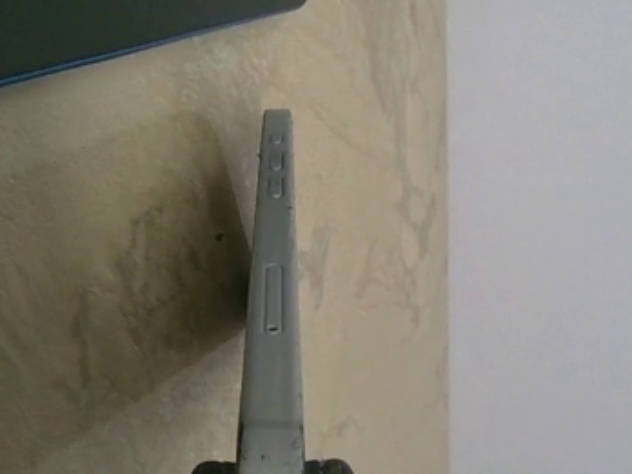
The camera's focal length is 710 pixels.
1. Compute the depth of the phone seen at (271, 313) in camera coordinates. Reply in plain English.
Somewhere near 110 mm.
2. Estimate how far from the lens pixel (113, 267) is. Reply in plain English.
153 mm from the camera.
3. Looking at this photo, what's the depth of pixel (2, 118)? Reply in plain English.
Approximately 121 mm.
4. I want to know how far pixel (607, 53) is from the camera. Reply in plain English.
419 mm.
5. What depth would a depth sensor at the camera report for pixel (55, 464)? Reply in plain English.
139 mm, roughly.
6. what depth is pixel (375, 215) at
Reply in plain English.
Roughly 330 mm from the viewpoint.
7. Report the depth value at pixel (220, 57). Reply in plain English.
About 190 mm from the camera.
